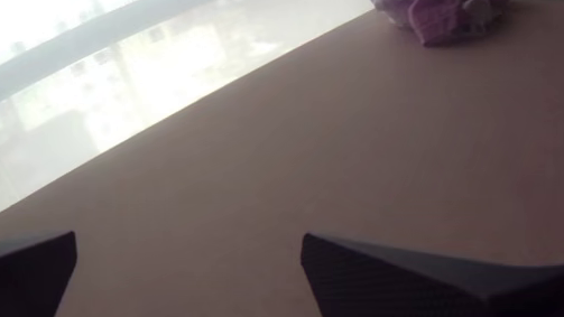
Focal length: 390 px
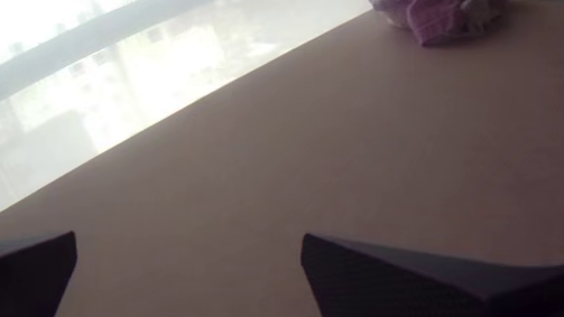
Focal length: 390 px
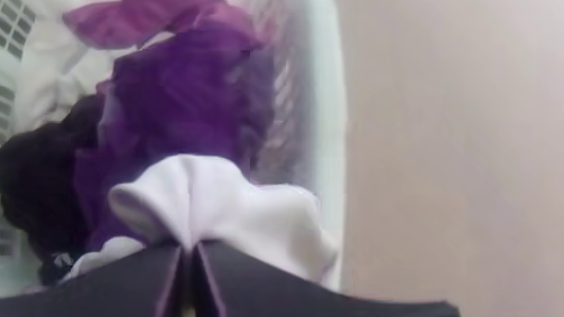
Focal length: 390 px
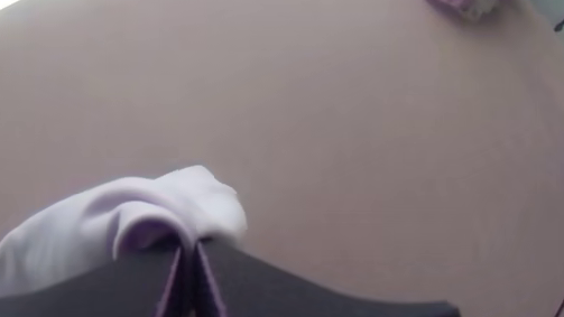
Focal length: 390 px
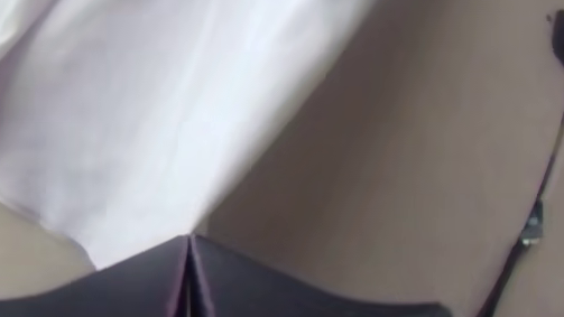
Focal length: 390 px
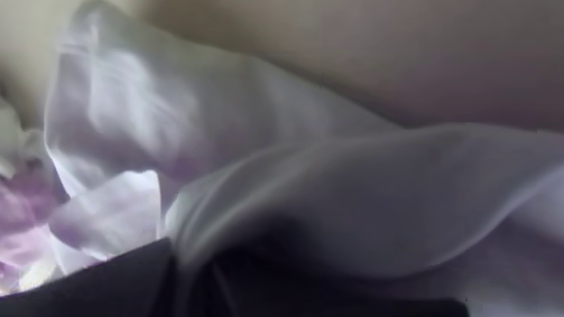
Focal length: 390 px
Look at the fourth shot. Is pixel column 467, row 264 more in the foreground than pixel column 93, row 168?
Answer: No
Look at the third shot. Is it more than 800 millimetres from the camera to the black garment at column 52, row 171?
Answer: No
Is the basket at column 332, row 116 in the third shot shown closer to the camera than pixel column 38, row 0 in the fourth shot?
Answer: Yes
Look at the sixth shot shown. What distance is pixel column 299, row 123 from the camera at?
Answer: 153 millimetres
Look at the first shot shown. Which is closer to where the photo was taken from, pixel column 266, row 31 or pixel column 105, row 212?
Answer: Pixel column 105, row 212
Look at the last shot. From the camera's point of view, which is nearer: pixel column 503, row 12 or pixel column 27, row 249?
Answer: Pixel column 503, row 12
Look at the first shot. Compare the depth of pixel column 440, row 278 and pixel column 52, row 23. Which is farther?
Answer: Pixel column 52, row 23
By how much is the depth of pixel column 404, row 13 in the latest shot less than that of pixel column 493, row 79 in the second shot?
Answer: 270 millimetres
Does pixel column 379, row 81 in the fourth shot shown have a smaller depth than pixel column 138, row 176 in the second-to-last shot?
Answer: No
